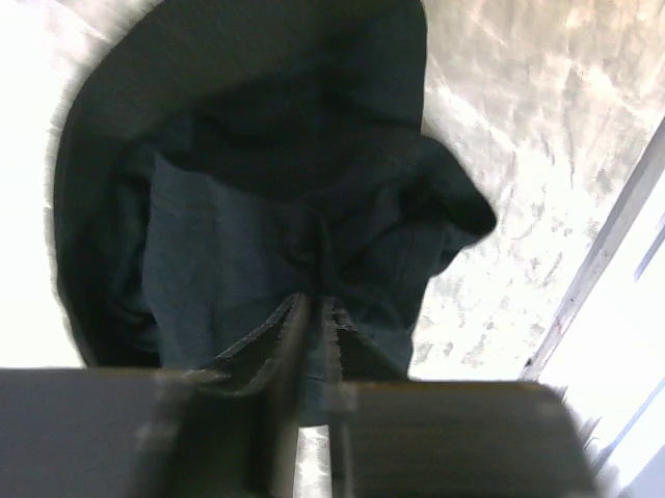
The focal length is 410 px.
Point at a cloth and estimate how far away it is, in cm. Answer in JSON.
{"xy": [296, 181], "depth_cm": 15.7}
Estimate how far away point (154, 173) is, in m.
0.16
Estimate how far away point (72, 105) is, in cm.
15.3
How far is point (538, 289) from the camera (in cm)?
19.0
